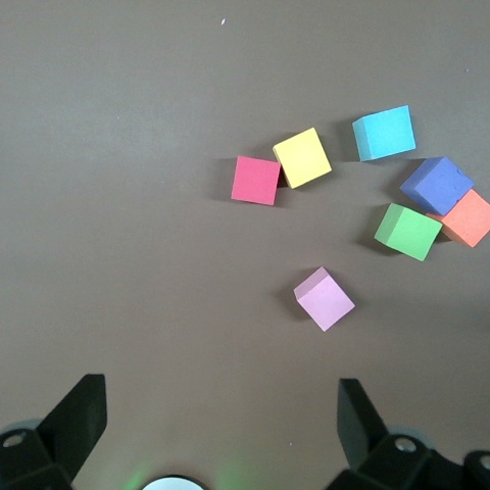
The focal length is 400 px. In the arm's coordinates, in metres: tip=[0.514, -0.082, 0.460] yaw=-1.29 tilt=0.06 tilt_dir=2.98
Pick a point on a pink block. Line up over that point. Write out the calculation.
Pink block: pixel (320, 295)
Spot straight below the gripper: (248, 246)
Gap right in the picture ≈ 0.104 m
Gap up in the picture ≈ -0.065 m
Picture right, in the arm's axes = (cos(yaw), sin(yaw)) = (cos(-1.29), sin(-1.29)) = (0.277, -0.961)
Picture up, in the arm's axes = (-sin(yaw), cos(yaw)) = (0.961, 0.277)
Move = gap right × picture right + gap up × picture up = 0.104 × (0.277, -0.961) + (-0.065) × (0.961, 0.277) = (-0.034, -0.118) m
Target = tip + move = (0.514, -0.082) + (-0.034, -0.118) = (0.480, -0.200) m
Length of the move = √((-0.034)² + (-0.118)²) = 0.123 m
Lined up to begin with (within 0.02 m)? 0.123 ≥ 0.02, so no
